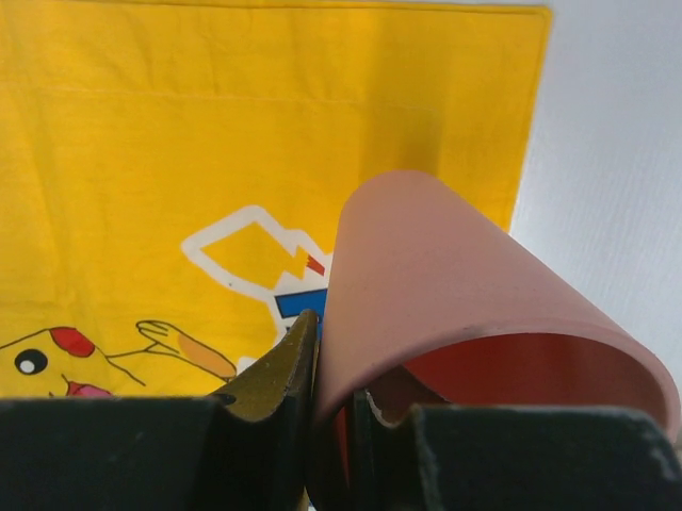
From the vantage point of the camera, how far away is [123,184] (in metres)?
0.25

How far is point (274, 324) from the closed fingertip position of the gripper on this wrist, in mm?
147

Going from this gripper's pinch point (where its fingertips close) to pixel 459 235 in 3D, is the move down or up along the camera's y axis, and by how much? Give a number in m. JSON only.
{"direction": "up", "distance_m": 0.027}

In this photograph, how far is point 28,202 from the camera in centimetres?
26.2

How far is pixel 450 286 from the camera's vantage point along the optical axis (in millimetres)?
99

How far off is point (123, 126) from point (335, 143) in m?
0.12

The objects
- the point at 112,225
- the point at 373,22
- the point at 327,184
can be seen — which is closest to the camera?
the point at 373,22

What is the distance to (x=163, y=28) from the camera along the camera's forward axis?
0.692 ft

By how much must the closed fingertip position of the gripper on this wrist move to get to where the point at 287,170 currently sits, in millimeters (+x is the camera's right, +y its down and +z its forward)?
(-27, -71, 91)

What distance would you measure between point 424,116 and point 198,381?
0.25 m

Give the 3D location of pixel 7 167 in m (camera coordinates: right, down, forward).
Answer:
(-0.203, -0.056, 0.252)

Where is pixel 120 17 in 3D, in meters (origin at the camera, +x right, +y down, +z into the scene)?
(-0.112, -0.123, 0.210)

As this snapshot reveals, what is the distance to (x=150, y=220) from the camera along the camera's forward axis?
0.26m

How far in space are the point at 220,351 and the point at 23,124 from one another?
0.610 feet

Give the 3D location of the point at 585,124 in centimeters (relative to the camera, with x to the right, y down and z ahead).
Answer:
(12.8, -7.1, 21.6)

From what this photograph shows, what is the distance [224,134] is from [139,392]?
8.68 inches

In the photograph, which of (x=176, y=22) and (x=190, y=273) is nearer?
(x=176, y=22)

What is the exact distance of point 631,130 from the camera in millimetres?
216

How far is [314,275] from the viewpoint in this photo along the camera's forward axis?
0.27 metres

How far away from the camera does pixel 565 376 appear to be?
0.423 feet

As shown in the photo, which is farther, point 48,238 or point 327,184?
point 48,238

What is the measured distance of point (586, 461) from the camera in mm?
31

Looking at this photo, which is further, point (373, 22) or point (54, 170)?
point (54, 170)

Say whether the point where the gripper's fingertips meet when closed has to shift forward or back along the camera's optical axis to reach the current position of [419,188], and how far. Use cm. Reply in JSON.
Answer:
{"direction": "forward", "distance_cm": 4.4}

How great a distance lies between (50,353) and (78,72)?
215 millimetres

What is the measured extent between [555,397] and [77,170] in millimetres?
274

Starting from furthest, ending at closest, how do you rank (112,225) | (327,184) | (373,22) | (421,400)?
1. (112,225)
2. (327,184)
3. (373,22)
4. (421,400)
